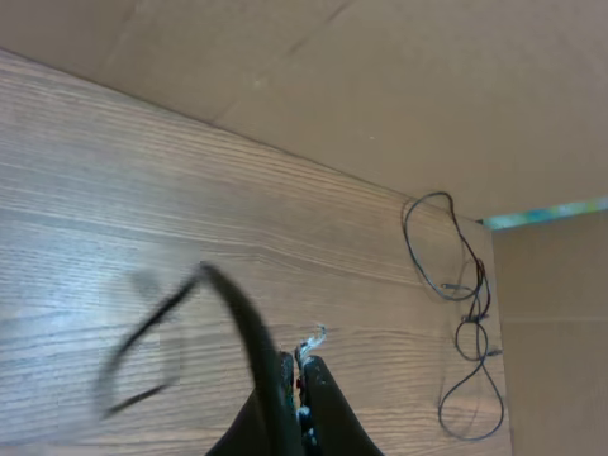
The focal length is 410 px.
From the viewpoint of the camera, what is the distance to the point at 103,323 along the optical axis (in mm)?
427

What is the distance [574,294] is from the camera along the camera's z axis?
2.723 ft

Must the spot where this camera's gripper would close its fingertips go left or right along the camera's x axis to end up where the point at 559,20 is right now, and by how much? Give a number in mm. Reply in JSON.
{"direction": "right", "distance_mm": 234}

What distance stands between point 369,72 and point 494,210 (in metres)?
0.562

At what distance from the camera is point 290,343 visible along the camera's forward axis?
56.7 cm

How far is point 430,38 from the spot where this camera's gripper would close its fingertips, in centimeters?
39.3

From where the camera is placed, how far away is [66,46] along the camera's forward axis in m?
0.415

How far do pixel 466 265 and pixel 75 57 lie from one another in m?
0.796

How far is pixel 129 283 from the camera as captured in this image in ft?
1.480

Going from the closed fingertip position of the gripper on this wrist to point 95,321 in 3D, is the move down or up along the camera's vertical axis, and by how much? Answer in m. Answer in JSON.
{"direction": "down", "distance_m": 0.063}

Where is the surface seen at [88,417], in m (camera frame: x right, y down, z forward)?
(-0.213, 0.187, 0.401)

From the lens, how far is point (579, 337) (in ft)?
2.658

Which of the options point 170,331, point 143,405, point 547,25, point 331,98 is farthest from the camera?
point 331,98

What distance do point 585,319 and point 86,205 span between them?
2.933 ft

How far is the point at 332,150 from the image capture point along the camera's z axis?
24.67 inches

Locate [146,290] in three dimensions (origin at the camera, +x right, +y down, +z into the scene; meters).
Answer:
(-0.177, 0.071, 0.461)

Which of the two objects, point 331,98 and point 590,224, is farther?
point 590,224

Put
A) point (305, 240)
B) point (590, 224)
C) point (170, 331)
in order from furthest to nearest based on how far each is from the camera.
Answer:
point (590, 224), point (305, 240), point (170, 331)

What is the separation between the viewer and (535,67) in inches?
17.12

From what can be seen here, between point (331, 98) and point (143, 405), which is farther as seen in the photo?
point (331, 98)

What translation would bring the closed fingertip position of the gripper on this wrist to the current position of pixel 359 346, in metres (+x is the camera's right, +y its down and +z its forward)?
(0.087, 0.152, 0.551)

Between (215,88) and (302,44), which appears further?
(215,88)

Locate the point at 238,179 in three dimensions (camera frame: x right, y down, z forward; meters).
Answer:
(-0.090, -0.067, 0.570)

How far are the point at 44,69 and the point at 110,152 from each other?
108 millimetres

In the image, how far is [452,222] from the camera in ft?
2.933

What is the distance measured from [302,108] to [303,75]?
0.066 metres

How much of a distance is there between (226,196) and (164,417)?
0.273 meters
